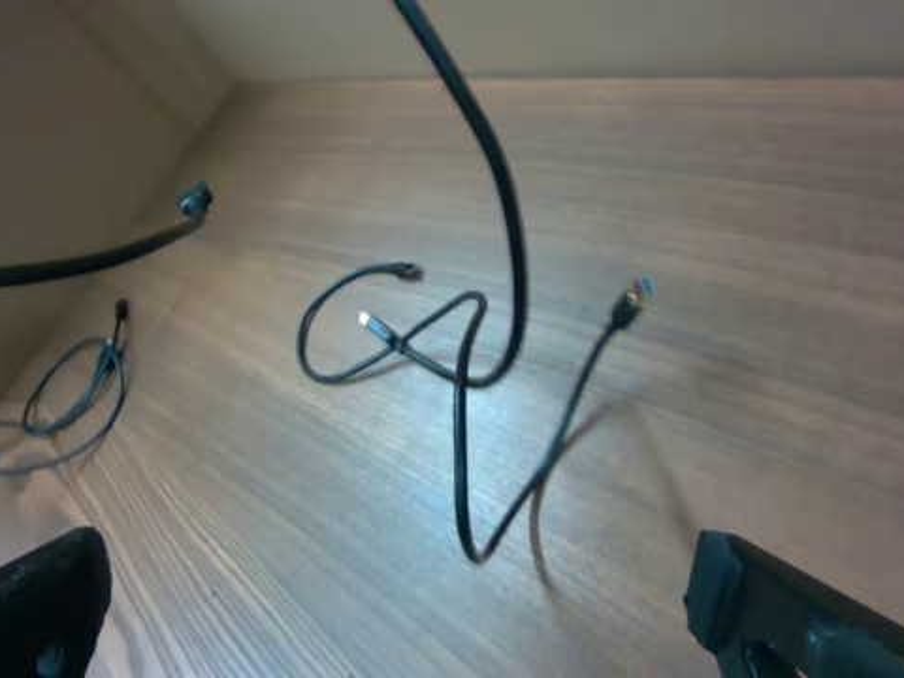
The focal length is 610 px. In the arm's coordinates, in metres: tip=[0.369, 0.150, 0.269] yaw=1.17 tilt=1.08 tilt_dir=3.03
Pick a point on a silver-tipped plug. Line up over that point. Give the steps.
Silver-tipped plug: at (635, 294)
Going straight down, the gripper lands: below the image
Gap right in the image ≈ 0.024 m
Gap up in the image ≈ 0.234 m
Image right, in the arm's axes = (cos(yaw), sin(yaw)) = (cos(1.17), sin(1.17)) = (0.390, 0.921)
Image up, in the arm's axes = (-sin(yaw), cos(yaw)) = (-0.921, 0.390)
Move = gap right · image right + gap up · image up = 0.024 · (0.390, 0.921) + 0.234 · (-0.921, 0.390) = (-0.206, 0.113) m
Goal = tip + move = (0.369, 0.150) + (-0.206, 0.113) = (0.163, 0.263) m
Length of the move = √((-0.206)² + 0.113²) = 0.235 m
Lined up already (within 0.02 m)? 0.235 ≥ 0.02, so no
